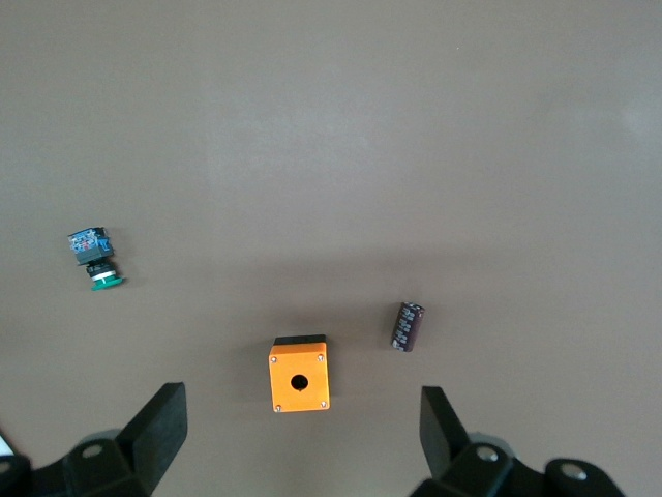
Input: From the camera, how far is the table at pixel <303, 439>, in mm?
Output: 586 mm.
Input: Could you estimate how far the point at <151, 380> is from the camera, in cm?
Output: 56.7 cm.
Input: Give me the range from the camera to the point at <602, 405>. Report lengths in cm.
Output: 58.7 cm.
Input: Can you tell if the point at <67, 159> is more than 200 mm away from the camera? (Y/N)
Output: Y.
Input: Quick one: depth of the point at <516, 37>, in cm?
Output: 50.5 cm.
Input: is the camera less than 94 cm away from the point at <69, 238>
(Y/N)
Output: Y.
